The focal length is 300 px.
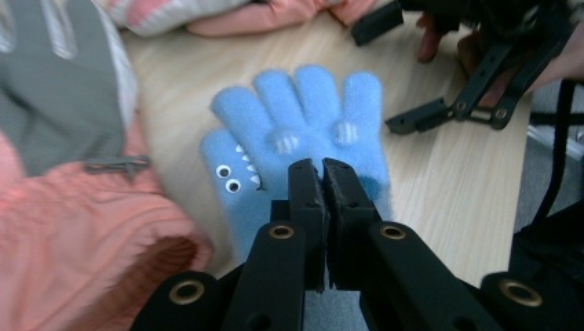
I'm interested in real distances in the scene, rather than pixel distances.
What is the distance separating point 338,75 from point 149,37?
14.2 centimetres

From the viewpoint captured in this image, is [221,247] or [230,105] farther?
[221,247]

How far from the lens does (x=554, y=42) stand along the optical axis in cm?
17.5

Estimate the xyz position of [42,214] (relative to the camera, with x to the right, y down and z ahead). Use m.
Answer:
(-0.100, 0.020, 0.118)

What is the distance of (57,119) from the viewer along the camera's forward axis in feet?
0.458

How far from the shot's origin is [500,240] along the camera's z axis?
21.2 centimetres

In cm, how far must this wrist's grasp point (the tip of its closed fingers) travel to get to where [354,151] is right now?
3.0

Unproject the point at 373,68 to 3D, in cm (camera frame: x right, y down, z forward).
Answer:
(6.9, -8.1, 24.8)

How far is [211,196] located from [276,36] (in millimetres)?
140

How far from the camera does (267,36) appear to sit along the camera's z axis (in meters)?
0.237

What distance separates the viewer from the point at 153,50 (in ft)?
0.686

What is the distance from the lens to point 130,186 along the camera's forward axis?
0.136 m

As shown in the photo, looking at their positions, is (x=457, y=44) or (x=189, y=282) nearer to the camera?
(x=189, y=282)

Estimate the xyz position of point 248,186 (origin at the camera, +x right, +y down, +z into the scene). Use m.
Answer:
(-0.017, 0.009, 0.121)

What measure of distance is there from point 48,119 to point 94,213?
0.057 metres

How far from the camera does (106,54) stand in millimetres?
171

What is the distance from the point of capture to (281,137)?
12.9 centimetres

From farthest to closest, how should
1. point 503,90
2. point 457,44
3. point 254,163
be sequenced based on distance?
point 457,44 > point 503,90 > point 254,163

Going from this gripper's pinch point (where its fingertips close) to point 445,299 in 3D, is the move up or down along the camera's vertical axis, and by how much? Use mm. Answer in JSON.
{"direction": "down", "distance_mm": 17}

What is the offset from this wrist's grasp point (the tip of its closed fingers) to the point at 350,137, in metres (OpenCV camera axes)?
(0.016, -0.019, 0.019)

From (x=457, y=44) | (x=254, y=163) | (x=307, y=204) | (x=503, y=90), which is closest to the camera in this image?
(x=307, y=204)

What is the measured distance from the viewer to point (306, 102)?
0.145 m

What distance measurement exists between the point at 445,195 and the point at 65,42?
0.262m

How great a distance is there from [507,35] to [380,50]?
3.89 inches

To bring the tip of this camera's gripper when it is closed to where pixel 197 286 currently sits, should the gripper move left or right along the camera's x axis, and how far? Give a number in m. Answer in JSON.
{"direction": "left", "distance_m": 0.029}

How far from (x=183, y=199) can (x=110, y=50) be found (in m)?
0.097

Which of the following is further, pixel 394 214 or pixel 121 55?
pixel 394 214
